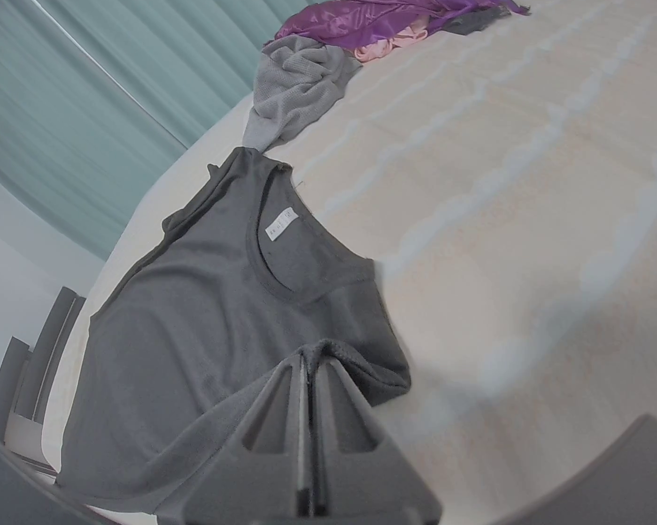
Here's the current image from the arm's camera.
Input: I'm wondering how far the spot at pixel (x=335, y=318) is from the spot at pixel (x=283, y=171). I need it in mm.
Output: Around 199 mm
Input: Tell me the depth offset from the spot at pixel (x=379, y=335) to the spot at pixel (x=283, y=171). I need it in mm.
Output: Around 151 mm
Input: distance from camera to the spot at pixel (x=335, y=318)? I need it in mm.
Output: Around 126 mm
Input: How far is the spot at pixel (x=515, y=210) from me, looking through this camera? I need it in mm.
Output: Around 110 mm
Input: Is the gap between the camera and the spot at pixel (x=289, y=207) smaller than 100 mm?
Output: No
